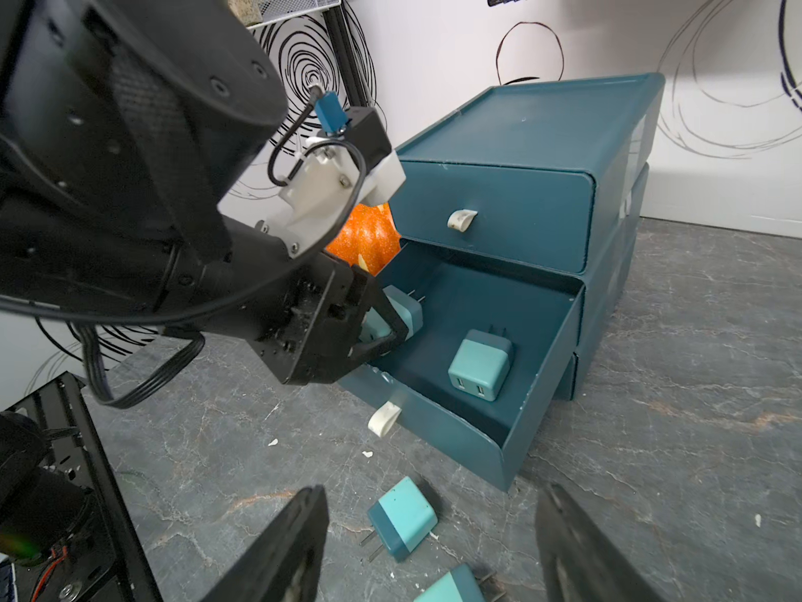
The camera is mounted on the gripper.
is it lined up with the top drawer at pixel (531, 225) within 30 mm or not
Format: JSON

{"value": false}

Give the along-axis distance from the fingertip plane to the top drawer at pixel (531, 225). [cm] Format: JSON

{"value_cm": 18.8}

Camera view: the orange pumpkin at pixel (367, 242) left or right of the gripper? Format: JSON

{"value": "left"}

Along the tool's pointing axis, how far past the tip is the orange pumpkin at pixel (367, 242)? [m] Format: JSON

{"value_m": 0.401}

